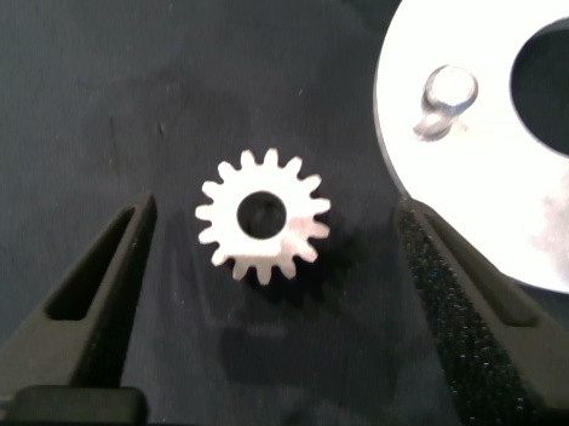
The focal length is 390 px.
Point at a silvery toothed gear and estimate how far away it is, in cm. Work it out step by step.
Location: (265, 179)
Edge pixels: (263, 162), (263, 283)
Size in the image = 283 - 162 = 121 px
Physical size ≈ 3.8 cm
Depth = focal length * physical size / size in the image = 390 * 3.8 / 121 = 12.2 cm
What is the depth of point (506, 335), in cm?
7.3
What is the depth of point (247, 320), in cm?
14.3
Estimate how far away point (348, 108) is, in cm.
14.7
